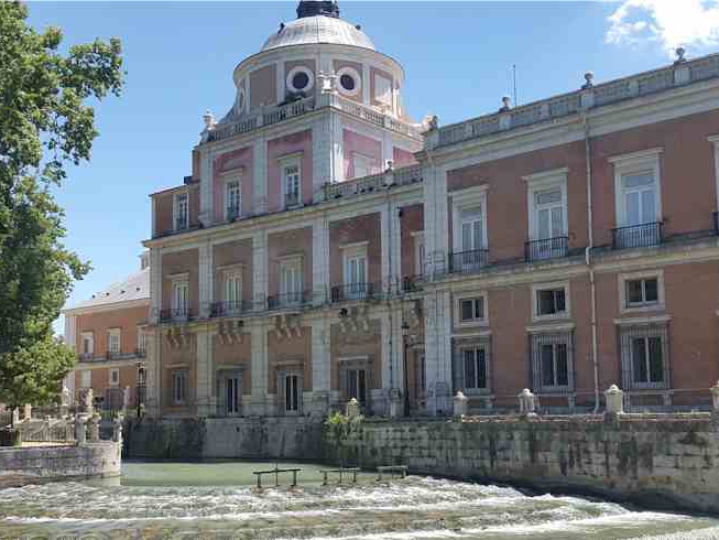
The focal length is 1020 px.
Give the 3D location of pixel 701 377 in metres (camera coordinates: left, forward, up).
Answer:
(-9.37, 28.05, -2.94)

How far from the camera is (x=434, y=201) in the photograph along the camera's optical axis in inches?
1385

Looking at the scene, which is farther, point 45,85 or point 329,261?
point 329,261

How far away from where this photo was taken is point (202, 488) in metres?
26.4

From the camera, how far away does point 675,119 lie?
1162 inches

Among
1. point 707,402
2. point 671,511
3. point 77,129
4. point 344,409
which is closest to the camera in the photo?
point 671,511

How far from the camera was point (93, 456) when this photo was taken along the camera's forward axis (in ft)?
104

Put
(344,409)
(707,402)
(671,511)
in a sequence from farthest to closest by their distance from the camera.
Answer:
(344,409), (707,402), (671,511)

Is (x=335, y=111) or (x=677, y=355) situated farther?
(x=335, y=111)

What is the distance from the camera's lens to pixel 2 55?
3006 centimetres

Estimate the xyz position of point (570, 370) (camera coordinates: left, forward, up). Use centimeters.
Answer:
(-635, 3072, -303)

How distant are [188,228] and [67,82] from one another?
17054 millimetres

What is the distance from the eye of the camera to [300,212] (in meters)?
43.8

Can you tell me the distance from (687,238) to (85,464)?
19.2 m

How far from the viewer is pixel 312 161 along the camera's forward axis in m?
44.2

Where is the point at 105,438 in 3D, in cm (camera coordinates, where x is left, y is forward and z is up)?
(1120, 4460, -739)

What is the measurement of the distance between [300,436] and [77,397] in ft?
82.9

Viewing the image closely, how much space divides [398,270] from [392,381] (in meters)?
4.38

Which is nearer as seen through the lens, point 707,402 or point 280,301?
point 707,402

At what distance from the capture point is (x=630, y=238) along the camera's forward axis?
98.6 ft

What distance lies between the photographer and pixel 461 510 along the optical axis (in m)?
22.0

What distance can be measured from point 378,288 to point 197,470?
34.2ft

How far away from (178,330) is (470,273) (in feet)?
64.2
